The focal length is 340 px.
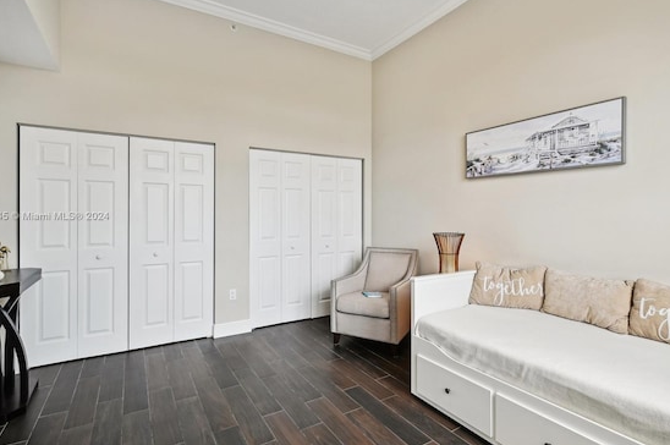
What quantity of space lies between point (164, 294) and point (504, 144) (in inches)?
132

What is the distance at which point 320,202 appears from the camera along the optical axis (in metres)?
4.10

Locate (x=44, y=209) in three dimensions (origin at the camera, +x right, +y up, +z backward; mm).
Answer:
(-2360, 105, -2805)

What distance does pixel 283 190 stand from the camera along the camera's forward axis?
386 cm

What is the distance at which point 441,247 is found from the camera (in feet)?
9.55

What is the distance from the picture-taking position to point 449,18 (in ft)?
10.7

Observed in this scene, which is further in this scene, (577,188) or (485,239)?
(485,239)

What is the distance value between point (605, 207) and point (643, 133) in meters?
0.48

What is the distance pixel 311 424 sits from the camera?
2040 millimetres

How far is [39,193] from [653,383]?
4055mm

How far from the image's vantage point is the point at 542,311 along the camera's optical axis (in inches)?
89.6

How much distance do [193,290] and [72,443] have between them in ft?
5.19

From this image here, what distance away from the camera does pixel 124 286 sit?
310cm

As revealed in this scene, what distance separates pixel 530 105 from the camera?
102 inches

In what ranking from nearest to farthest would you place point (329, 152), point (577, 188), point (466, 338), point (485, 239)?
point (466, 338) < point (577, 188) < point (485, 239) < point (329, 152)

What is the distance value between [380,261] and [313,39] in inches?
106

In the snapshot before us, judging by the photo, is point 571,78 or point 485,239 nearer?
point 571,78

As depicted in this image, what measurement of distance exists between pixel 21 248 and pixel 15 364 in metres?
0.90

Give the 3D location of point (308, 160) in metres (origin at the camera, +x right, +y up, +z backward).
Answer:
(-0.31, 0.73, -4.01)

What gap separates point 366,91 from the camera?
14.4ft

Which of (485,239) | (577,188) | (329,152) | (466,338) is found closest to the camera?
(466,338)

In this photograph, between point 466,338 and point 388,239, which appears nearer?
point 466,338

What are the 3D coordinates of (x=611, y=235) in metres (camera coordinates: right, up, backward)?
(1.81, -0.08, -2.15)
